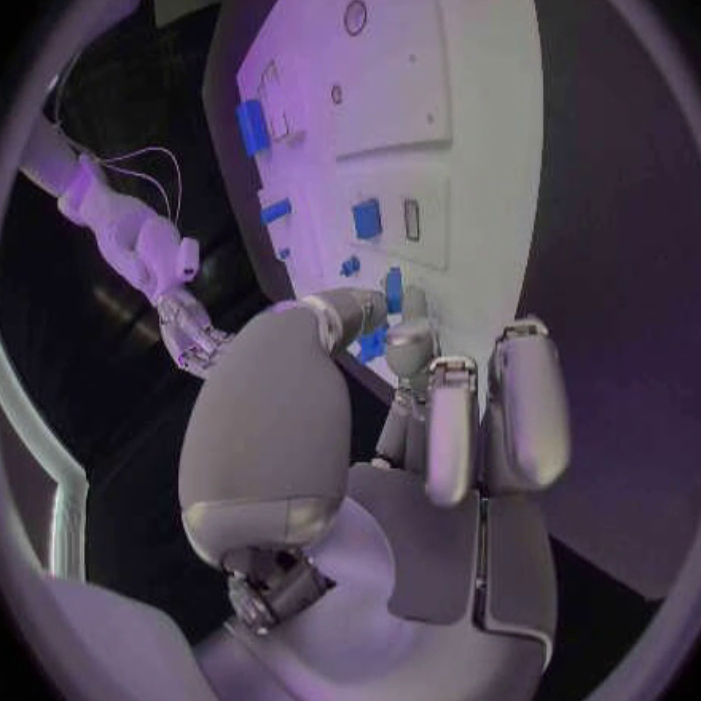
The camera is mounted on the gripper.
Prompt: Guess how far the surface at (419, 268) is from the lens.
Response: 16.2 centimeters

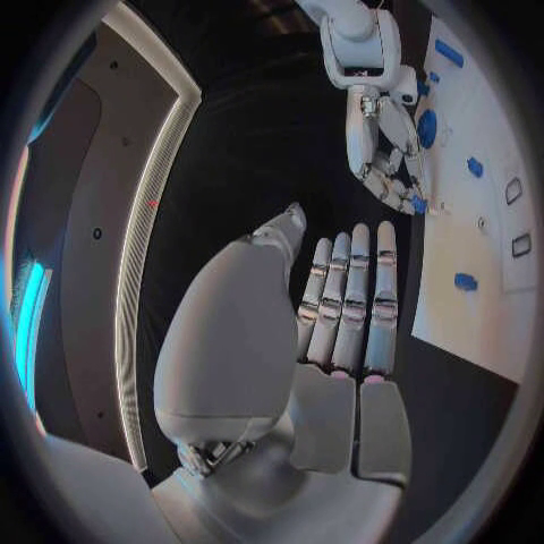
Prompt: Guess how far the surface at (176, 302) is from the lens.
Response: 69.8 centimeters

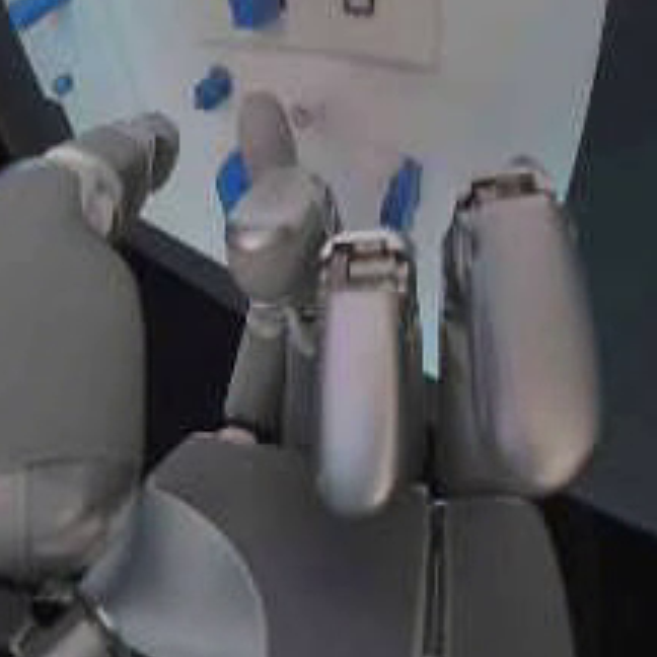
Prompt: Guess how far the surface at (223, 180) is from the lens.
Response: 22.2 centimeters

